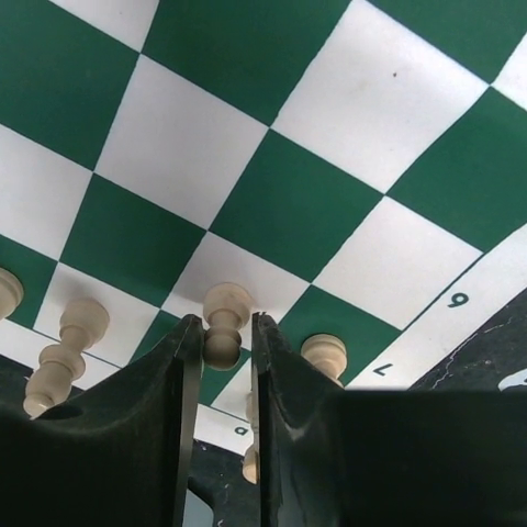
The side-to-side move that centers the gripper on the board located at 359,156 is 3.7 cm to the right.
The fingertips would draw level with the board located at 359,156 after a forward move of 2.1 cm.
